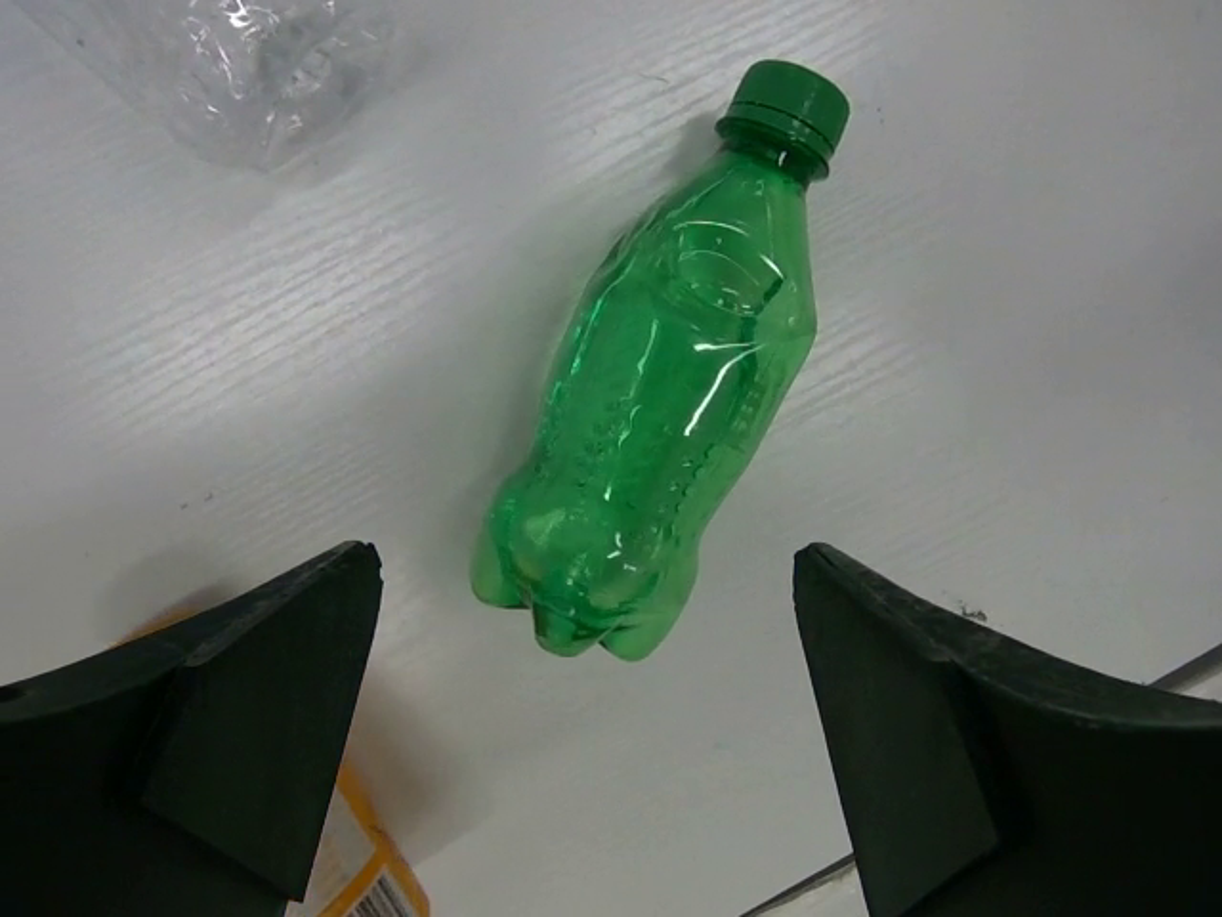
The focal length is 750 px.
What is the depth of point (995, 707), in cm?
7.0
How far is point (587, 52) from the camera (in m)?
0.209
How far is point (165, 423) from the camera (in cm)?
21.3
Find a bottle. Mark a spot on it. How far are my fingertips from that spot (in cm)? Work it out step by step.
Where the fingertips would meet: pixel (586, 551), depth ≈ 14.9 cm
Bottle: pixel (690, 339), depth ≈ 18.0 cm
Ahead = object depth − fingertip depth = 18.0 − 14.9 = 3.1 cm
Right of the fingertips ≈ 2.4 cm
Down from the fingertips ≈ -4.8 cm
Distance = √(ahead² + right² + down²) = √(3.1² + 2.4² + (-4.8)²) = 6.2 cm
